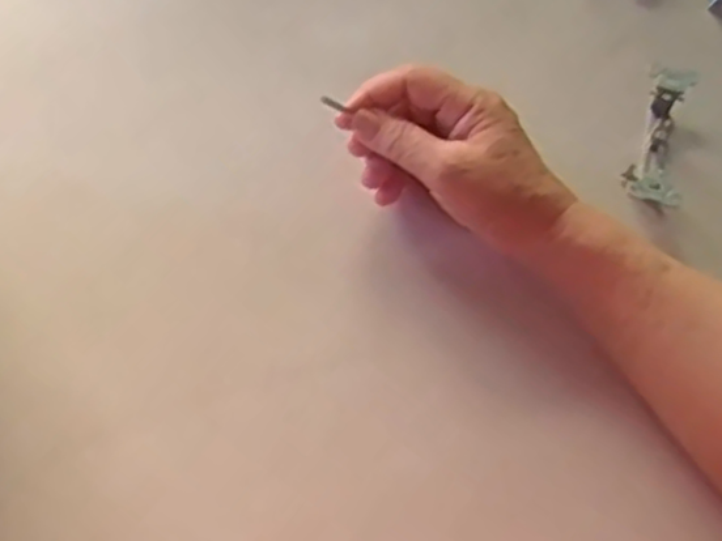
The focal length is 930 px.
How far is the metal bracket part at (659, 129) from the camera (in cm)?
58.8
